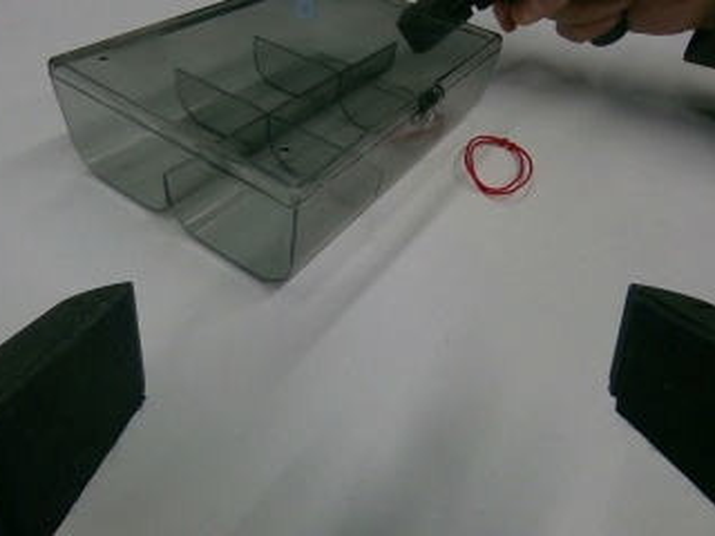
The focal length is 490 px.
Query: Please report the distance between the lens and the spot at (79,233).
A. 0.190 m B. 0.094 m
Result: A.
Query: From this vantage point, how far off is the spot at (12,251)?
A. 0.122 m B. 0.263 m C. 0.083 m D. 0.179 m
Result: D.
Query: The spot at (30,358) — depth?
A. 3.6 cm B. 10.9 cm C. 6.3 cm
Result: C.
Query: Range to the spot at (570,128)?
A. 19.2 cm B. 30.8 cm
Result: B.
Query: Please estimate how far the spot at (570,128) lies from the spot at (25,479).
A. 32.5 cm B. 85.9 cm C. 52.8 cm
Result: A.
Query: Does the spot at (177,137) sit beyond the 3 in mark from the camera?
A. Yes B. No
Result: A.
